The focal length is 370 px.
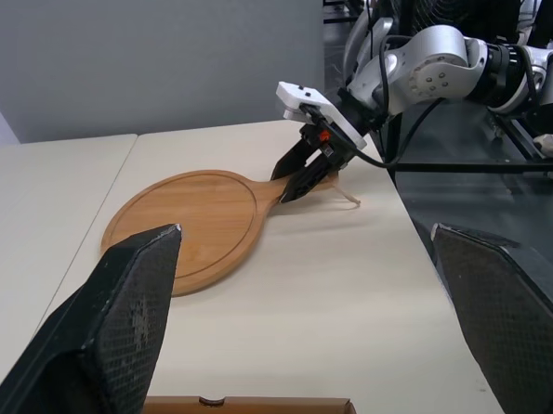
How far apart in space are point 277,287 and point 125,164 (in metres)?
0.364

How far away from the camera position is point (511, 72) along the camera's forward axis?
1.157 feet

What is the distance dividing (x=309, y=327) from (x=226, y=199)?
0.663ft

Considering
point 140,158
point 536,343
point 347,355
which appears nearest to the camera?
point 536,343

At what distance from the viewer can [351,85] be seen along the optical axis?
0.395 metres

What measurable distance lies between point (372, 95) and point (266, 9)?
30.4 centimetres

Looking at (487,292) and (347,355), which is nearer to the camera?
(487,292)

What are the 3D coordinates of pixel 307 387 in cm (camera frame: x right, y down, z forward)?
(2.4, 13.9, 28.2)

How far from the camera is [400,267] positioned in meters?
0.365

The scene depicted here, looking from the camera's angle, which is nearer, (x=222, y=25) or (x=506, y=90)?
(x=506, y=90)

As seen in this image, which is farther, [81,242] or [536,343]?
[81,242]

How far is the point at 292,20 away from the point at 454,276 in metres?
0.587

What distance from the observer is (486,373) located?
0.079 m

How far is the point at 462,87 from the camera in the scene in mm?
353

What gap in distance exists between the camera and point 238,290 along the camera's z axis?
357mm

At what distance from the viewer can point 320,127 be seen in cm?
37.0

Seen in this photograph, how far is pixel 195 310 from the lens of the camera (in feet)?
1.121

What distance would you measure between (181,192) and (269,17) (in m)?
0.323

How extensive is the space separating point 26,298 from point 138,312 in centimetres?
39.3

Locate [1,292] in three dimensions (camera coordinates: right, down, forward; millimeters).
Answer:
(-295, 92, 388)

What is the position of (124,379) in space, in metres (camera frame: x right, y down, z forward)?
(-0.027, 0.031, 0.065)

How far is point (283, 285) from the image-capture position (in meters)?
0.359

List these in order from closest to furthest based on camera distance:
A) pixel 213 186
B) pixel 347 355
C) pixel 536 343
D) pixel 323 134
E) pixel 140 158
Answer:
pixel 536 343 → pixel 347 355 → pixel 323 134 → pixel 213 186 → pixel 140 158
